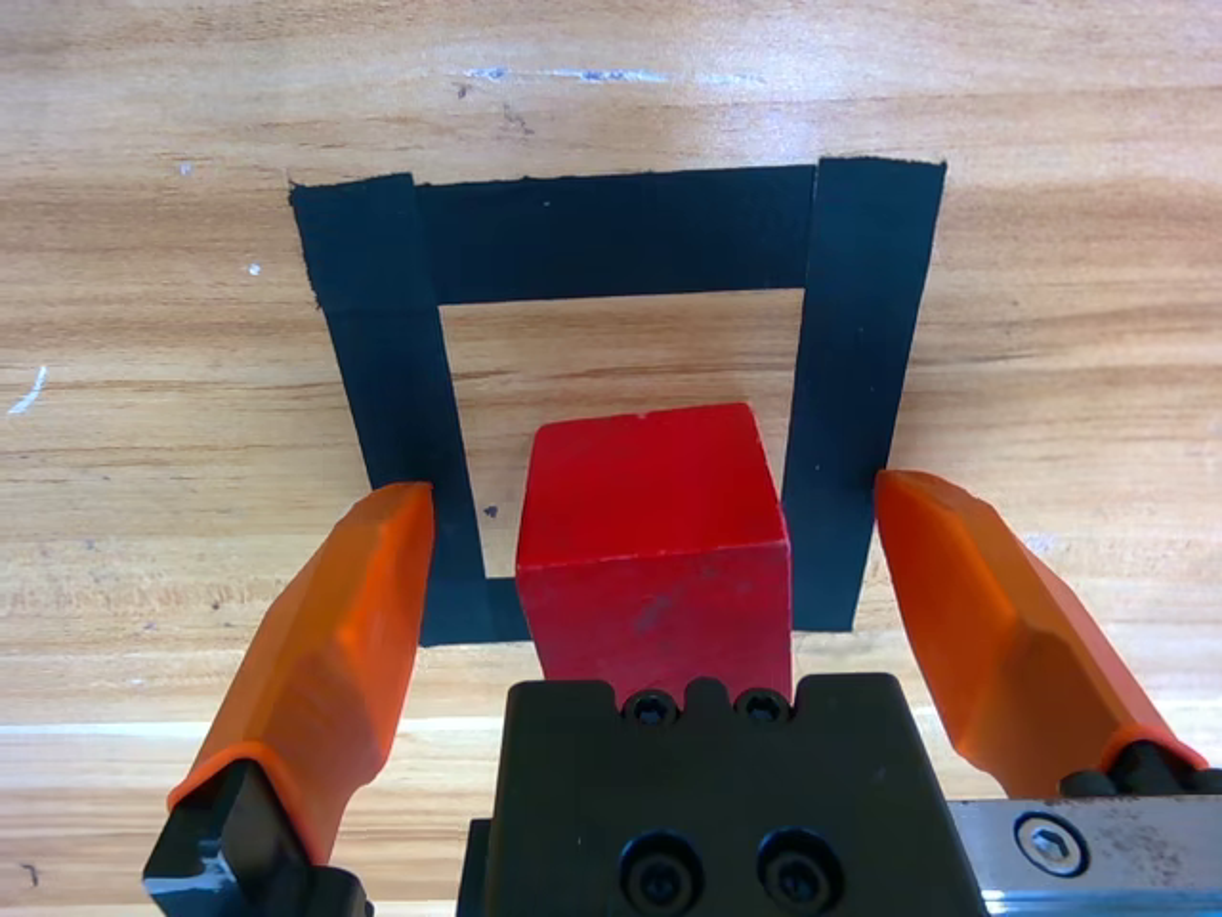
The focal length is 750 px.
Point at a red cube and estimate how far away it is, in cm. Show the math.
Pixel: (653, 545)
Edge pixels: (515, 562), (788, 547)
Size in pixels = √((788 − 515)² + (562 − 547)²) = 273 px
Real size ≈ 3.9 cm
Distance from the camera = focal length × real size ÷ size in pixels = 750 × 3.9 ÷ 273 = 10.7 cm
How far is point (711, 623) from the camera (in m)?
0.115
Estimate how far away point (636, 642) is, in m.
0.117
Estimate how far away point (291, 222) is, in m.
0.120
